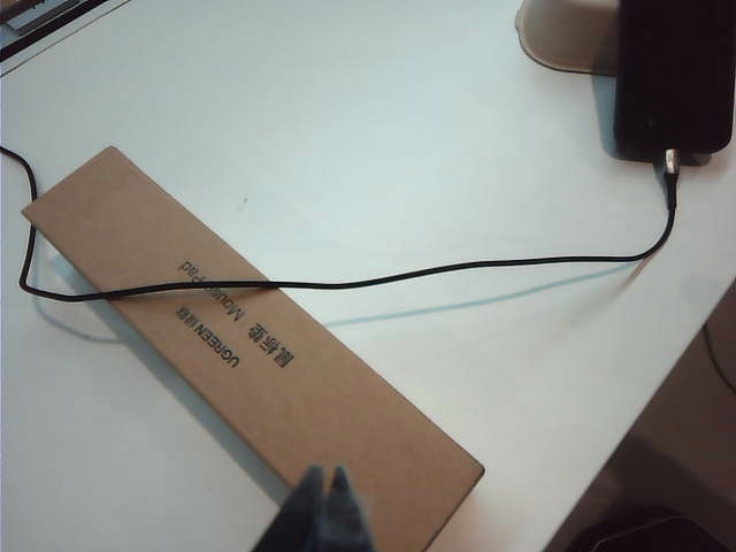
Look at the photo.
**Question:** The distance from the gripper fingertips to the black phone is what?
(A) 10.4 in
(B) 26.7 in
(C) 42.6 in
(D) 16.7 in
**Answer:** D

